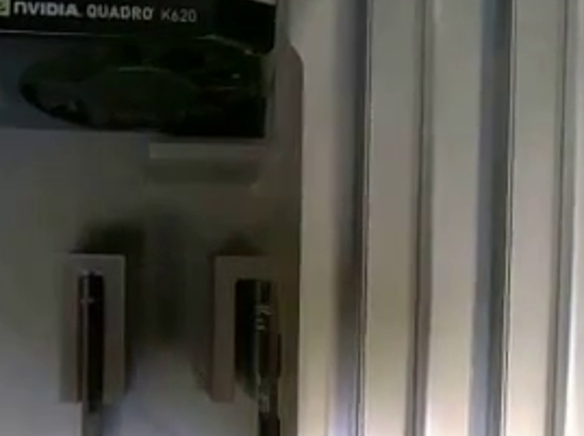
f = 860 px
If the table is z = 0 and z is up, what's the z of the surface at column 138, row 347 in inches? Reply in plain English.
The surface at column 138, row 347 is 0.0 in above the table.
